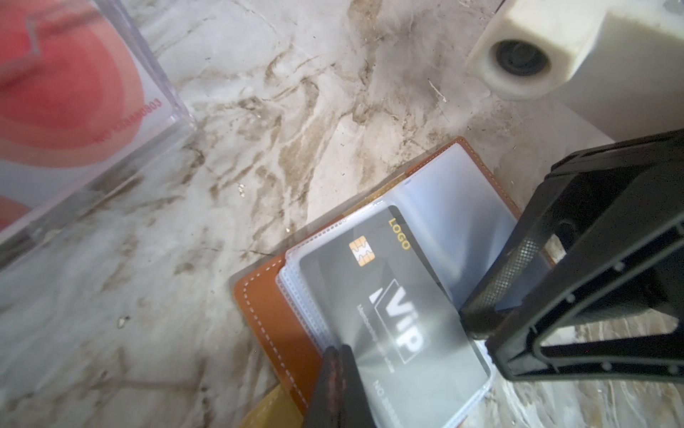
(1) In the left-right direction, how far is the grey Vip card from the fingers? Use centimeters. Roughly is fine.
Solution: right 2 cm
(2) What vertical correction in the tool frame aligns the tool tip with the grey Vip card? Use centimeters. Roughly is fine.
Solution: up 1 cm
